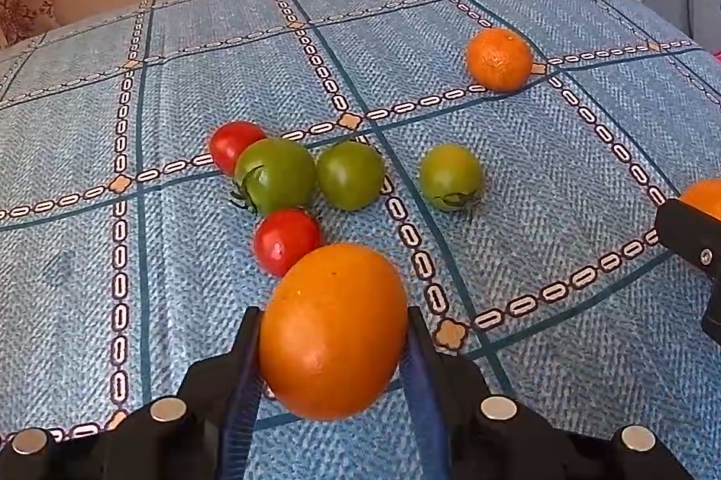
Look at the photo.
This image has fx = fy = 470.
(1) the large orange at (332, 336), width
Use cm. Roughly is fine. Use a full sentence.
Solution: The real-world width of the large orange at (332, 336) is close to 3 cm.
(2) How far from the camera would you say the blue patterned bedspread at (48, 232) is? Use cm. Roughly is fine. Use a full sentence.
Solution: Relative to the camera, the blue patterned bedspread at (48, 232) sits at a depth of 21 cm.
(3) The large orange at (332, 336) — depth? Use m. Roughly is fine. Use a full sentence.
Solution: The large orange at (332, 336) sits 0.10 m from the camera.
